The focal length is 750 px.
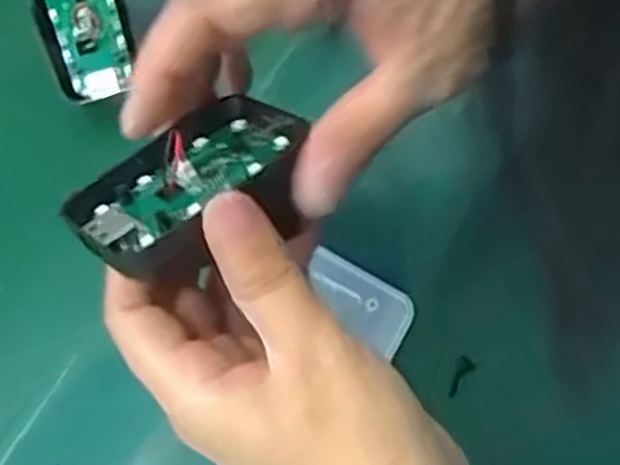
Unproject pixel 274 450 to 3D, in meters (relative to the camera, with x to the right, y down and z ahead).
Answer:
(-0.009, 0.056, 0.194)

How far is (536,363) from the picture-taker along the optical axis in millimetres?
320

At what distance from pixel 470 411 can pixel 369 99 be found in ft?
0.507

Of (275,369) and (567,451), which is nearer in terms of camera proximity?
(275,369)

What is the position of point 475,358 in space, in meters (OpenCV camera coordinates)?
(0.072, 0.054, 0.318)

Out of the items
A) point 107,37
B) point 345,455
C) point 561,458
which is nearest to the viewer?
point 345,455

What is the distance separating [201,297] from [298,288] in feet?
0.155

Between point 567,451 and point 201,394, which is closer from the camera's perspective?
point 201,394

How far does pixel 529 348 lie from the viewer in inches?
12.69

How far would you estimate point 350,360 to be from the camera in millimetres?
199

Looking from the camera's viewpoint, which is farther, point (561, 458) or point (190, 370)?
point (561, 458)

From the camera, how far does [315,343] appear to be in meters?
0.200

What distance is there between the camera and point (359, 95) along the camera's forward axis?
0.733 feet

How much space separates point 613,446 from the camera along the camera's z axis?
0.302 meters

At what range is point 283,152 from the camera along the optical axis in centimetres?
22.7

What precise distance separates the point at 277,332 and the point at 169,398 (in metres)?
0.037

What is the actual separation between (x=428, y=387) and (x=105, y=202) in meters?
0.158

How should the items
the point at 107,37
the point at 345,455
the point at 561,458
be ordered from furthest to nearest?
the point at 107,37 → the point at 561,458 → the point at 345,455

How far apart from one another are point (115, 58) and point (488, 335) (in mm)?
222

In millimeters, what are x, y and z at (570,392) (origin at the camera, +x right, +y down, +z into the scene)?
(112, 69, 315)

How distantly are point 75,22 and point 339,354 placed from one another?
25.6 cm

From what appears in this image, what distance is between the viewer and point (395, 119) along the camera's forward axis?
0.722ft

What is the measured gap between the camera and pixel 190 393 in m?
0.208
